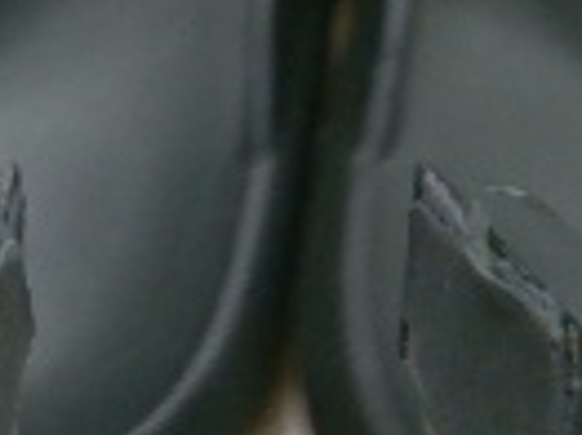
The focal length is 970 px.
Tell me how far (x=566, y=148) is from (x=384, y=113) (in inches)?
1.40

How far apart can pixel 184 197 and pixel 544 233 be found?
3.74 inches

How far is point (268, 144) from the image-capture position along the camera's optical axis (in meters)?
0.180

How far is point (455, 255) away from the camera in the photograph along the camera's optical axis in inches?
3.60

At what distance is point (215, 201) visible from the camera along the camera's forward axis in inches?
6.88

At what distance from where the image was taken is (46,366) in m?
0.159

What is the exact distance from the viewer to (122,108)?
0.188 meters

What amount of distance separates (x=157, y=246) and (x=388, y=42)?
2.34 inches

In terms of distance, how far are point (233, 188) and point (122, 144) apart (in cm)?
2.5

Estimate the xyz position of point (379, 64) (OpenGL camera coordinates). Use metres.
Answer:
(0.016, 0.029, -0.187)

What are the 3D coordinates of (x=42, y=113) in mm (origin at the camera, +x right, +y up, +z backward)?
(-50, 21, -190)

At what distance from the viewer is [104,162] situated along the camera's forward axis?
18.2 centimetres

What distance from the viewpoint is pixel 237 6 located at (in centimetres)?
19.8

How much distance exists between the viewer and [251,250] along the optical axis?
170 mm

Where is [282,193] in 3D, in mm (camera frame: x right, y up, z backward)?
(-2, 5, -177)

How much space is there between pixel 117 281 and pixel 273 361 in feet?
0.099

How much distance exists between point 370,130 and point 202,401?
5.9 cm

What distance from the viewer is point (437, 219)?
0.098m
